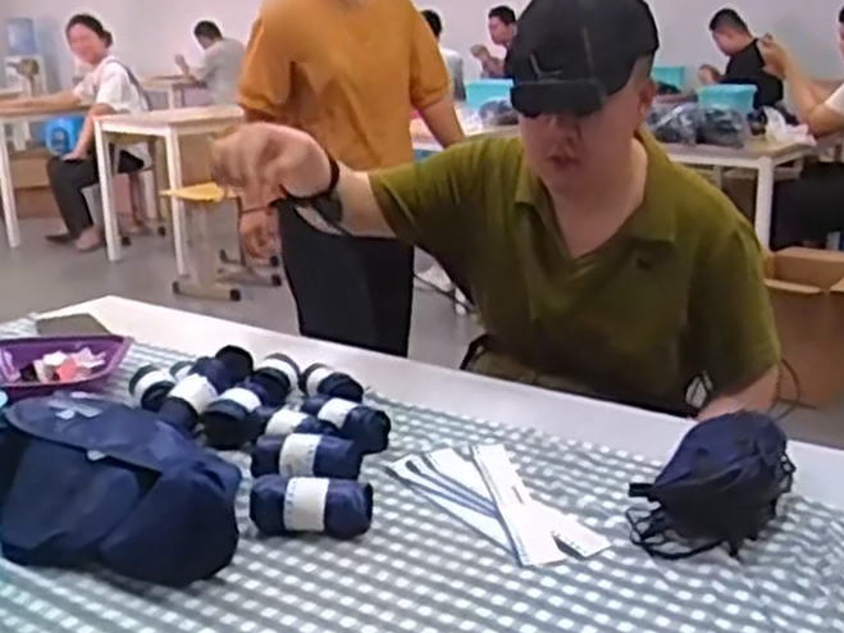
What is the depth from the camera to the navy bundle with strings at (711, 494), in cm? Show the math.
Edge pixels: (629, 484), (792, 484)
Actual size across the view ≈ 13.8 cm
Size in pixels = 792 − 629 = 163 px
Focal length ≈ 980 px
Depth = focal length × actual size / size in pixels = 980 × 13.8 / 163 = 83.0 cm
